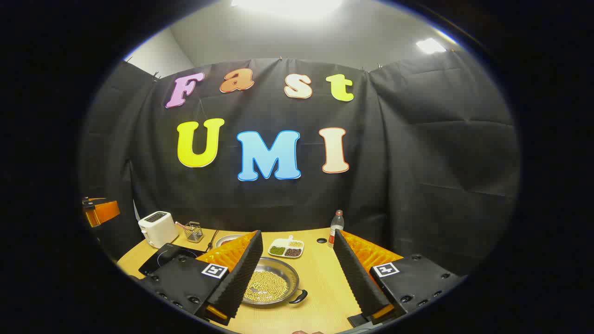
The camera is separated from the bottle at pixel (335, 225) by 62.7 centimetres.
The z-distance from the camera to the spot at (304, 84) is 78.2 centimetres.
Measured in 3D, the distance from the bottle at pixel (335, 225) to the spot at (253, 105) is 83.1 centimetres.
The distance between the camera and the spot at (253, 105) comes out to 74.2 centimetres.
The direct distance between the spot at (304, 84) and the spot at (228, 182) works out to 80.2 centimetres.
Straight-line distance, the spot at (372, 77) to the spot at (205, 182): 144.3 centimetres.
From the look of it, the spot at (205, 182) is 72.6 centimetres from the camera.
